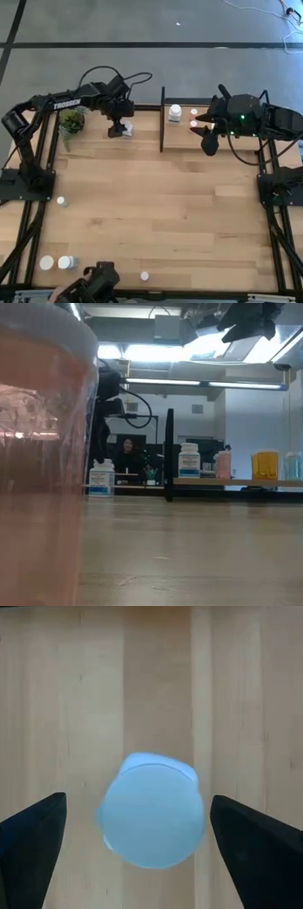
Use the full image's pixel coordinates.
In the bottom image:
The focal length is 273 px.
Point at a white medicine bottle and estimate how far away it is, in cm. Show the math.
Pixel: (152, 811)
Edge pixels: (106, 791), (202, 831)
Apparent span = √((202 − 106)² + (831 − 791)²) = 104 px
Physical span ≈ 3.7 cm
Distance = focal length × physical span / apparent span = 273 × 3.7 / 104 = 9.7 cm
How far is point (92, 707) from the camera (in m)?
0.188
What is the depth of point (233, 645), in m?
0.182
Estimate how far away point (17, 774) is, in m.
0.190
